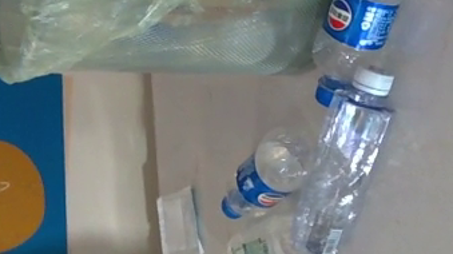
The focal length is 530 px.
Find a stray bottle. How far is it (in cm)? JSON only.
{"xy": [330, 199], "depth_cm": 45.2}
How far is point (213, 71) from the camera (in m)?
0.480
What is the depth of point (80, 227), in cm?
80.3
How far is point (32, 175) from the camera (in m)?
0.777
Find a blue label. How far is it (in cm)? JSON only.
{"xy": [357, 20], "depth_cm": 42.8}
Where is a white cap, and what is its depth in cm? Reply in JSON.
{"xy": [369, 80], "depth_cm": 43.0}
